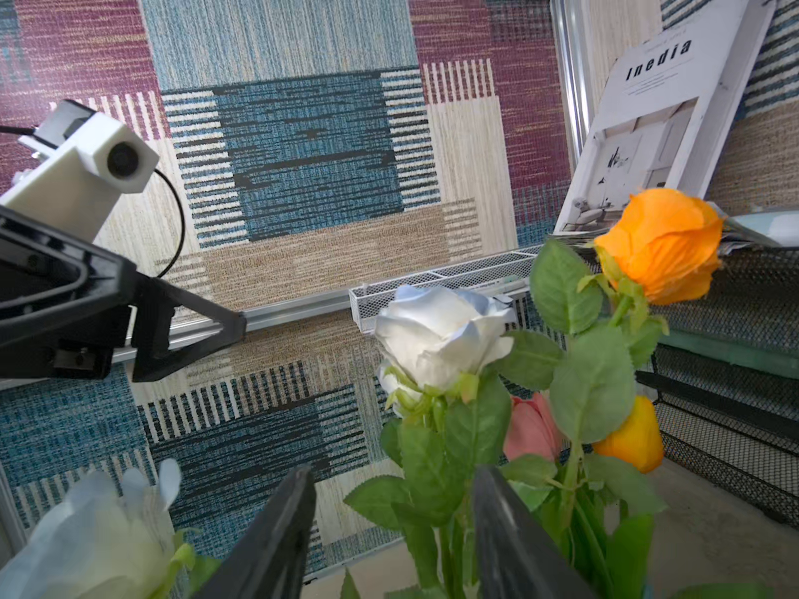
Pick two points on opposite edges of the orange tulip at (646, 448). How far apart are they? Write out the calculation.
Actual size ≈ 3.0 cm
Endpoints: (621, 425), (661, 461)
Apparent size = √((661 - 621)² + (461 - 425)²) = 54 px
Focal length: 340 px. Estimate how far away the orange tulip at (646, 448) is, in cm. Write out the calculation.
Distance = focal length × actual size / apparent size = 340 × 3.0 / 54 = 18.9 cm
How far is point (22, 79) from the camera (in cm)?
44.1
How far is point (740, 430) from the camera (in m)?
0.490
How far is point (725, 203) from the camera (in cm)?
45.8
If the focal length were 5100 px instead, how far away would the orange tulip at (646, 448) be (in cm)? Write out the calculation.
Distance = focal length × actual size / apparent size = 5100 × 3.0 / 54 = 283.3 cm
